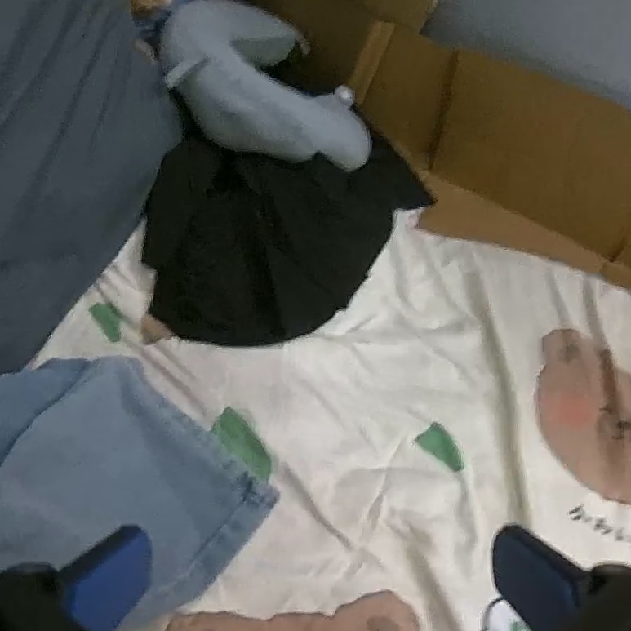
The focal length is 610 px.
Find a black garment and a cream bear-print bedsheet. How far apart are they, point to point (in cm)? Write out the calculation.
Black garment: pixel (255, 245), depth: about 58.4 cm
Cream bear-print bedsheet: pixel (482, 388), depth: about 58.1 cm
Gap across the image: about 26.1 cm
Depth gap = 58.4 - 58.1 = 0.3 cm
Total distance = sqrt(gap across the image^2 + depth gap^2) = sqrt(26.1^2 + 0.3^2) = 26.1 cm
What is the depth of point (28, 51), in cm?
40.8
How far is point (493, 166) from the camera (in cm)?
73.5
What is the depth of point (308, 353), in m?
0.58
